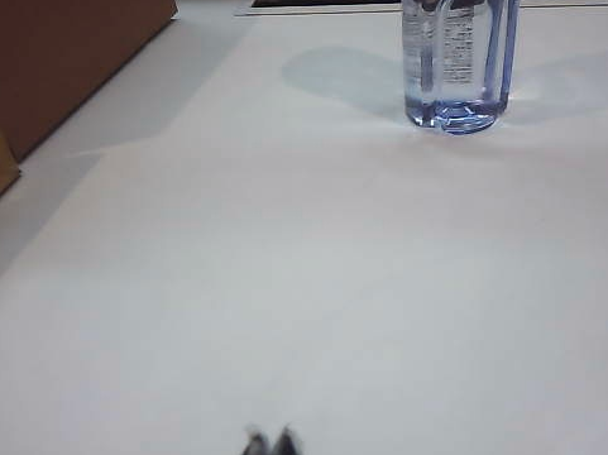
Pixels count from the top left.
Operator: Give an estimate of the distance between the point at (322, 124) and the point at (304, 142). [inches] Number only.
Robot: 0.9
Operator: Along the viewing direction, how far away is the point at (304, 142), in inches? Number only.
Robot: 13.9
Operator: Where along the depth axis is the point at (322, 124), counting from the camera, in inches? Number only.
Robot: 14.4
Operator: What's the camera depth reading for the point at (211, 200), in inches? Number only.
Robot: 12.6
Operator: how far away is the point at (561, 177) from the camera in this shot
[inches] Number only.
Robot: 11.6
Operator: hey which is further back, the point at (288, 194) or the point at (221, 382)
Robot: point at (288, 194)
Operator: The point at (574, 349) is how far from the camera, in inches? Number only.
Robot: 8.6
